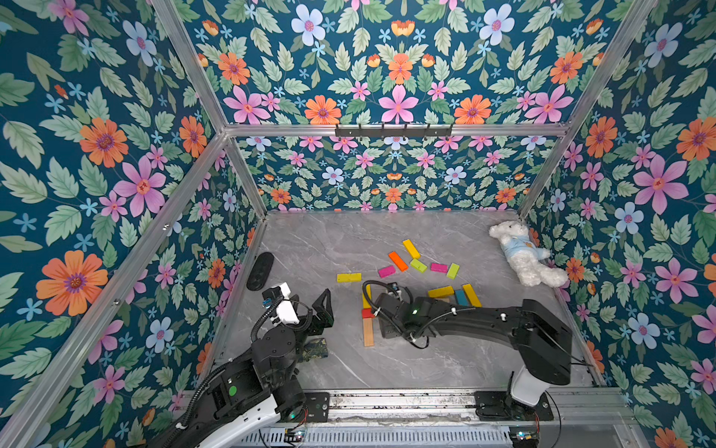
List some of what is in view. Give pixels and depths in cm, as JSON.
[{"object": "white teddy bear", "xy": [517, 243], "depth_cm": 99.2}, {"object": "yellow flat block", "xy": [356, 277], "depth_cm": 101.4}, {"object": "horizontal aluminium frame bar", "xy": [228, 130], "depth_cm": 94.7}, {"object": "floral patterned pouch", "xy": [320, 348], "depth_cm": 83.4}, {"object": "black oval case", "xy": [261, 268], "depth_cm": 100.8}, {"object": "left aluminium frame bar", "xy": [74, 350], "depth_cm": 47.7}]
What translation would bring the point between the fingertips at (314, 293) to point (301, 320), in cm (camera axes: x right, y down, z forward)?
-0.5, 3.7, -10.1
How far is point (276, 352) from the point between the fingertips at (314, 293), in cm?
22.4
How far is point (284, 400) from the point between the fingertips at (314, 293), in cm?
25.3
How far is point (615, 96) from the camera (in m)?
0.797
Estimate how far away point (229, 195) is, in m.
1.036
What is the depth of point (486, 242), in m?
1.120
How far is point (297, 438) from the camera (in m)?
0.731
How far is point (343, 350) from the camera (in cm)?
85.7
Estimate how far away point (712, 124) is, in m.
0.560
